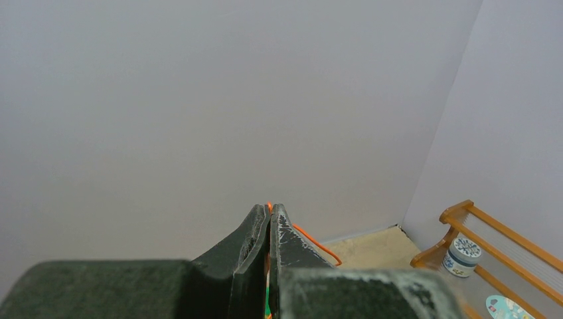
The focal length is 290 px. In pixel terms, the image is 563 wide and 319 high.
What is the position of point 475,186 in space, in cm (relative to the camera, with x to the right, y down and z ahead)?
(52.2, 6.7, 77.8)

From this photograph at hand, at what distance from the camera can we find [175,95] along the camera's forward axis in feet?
1.810

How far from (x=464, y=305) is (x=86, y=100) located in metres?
0.861

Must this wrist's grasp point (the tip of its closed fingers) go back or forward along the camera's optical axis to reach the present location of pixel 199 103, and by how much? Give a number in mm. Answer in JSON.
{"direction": "forward", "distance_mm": 428}

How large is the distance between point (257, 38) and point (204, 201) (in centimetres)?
39.9

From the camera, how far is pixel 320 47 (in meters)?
0.602

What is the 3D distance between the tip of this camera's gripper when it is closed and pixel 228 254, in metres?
0.068

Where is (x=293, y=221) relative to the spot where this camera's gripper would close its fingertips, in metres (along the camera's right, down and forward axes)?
(0.029, 0.152, 0.702)

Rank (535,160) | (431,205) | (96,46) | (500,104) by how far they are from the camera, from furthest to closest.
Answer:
(431,205) → (500,104) → (535,160) → (96,46)

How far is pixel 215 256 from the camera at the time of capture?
0.079 meters

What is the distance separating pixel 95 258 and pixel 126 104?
0.412 metres

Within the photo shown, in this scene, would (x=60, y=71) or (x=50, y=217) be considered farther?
(x=50, y=217)

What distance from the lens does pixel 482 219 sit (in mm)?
651

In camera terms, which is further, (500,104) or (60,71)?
(500,104)

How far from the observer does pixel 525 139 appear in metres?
0.652

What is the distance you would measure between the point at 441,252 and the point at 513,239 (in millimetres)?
161

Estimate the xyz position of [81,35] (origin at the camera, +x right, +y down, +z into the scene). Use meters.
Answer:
(-0.329, -0.203, 0.453)

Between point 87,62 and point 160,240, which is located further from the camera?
point 160,240

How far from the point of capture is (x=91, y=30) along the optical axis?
0.454m

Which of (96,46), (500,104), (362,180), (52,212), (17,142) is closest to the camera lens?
(96,46)

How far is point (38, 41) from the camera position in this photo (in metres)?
0.440

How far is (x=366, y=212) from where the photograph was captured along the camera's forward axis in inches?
37.45

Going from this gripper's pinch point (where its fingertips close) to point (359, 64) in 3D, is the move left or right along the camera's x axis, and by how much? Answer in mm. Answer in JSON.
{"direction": "right", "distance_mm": 178}

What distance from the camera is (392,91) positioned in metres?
0.729

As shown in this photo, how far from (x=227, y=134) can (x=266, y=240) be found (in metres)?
0.556

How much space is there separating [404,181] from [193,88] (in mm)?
714

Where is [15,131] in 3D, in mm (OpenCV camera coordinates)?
(-474, -53, 496)
